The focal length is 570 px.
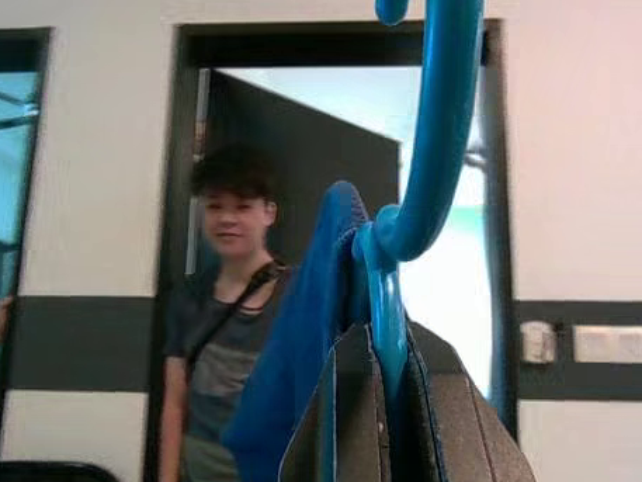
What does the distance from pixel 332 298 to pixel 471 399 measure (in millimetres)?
52

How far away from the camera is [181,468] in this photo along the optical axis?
1.203 m

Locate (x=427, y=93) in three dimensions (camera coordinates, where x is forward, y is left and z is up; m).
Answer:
(0.071, -0.013, 0.018)

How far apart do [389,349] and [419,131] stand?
0.112 ft

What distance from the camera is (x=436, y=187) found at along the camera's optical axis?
7.5cm

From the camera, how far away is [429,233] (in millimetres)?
82

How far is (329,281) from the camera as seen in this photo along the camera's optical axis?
0.127 metres

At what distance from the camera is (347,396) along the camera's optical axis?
0.253 feet

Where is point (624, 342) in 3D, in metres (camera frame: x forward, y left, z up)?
(1.204, -0.667, -0.221)

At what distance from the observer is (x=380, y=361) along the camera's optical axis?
0.087 metres

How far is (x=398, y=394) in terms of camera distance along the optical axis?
0.084 metres

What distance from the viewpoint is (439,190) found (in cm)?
7.5

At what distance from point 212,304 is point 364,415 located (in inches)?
47.45

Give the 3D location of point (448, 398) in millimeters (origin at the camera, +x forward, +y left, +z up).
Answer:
(79, -18, -22)

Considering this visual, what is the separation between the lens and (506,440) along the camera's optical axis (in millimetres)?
74
